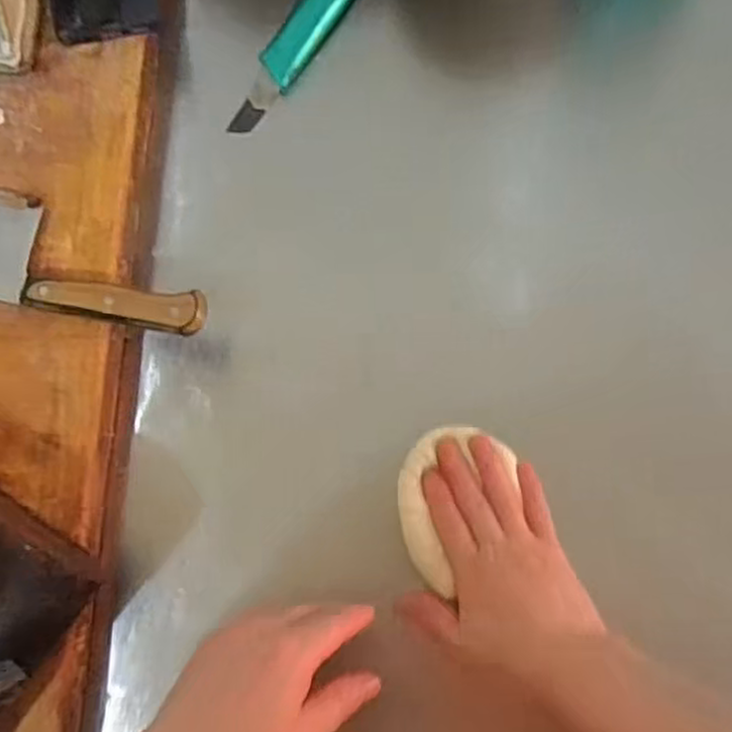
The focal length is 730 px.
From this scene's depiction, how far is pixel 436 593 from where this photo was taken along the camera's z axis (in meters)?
0.488

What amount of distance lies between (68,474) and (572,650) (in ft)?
1.127

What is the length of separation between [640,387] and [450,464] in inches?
15.53

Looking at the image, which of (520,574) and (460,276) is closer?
(520,574)

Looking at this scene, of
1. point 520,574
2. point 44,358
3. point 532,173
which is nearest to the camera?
point 520,574

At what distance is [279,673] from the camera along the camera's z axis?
36.0 cm

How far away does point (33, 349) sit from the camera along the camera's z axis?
0.520 meters

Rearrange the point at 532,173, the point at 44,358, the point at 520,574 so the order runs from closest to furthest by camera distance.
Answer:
the point at 520,574 < the point at 44,358 < the point at 532,173

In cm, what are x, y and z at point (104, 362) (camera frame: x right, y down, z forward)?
(-17.6, 0.1, 51.6)

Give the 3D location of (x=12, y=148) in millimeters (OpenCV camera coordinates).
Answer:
(-245, -149, 552)

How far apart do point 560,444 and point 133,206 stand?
20.81 inches

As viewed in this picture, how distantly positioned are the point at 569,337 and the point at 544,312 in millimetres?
42

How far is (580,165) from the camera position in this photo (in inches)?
32.68

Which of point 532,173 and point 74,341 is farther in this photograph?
point 532,173

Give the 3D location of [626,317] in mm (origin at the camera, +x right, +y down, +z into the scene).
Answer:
(297, -52, 819)

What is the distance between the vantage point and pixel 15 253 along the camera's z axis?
0.525 metres

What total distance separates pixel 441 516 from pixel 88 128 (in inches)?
14.54

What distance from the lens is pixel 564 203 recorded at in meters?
0.838

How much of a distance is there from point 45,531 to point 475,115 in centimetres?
62.1

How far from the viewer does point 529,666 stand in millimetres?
435

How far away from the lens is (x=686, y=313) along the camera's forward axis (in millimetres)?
779

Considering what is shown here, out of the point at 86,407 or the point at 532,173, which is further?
the point at 532,173

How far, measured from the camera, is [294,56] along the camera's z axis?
585mm
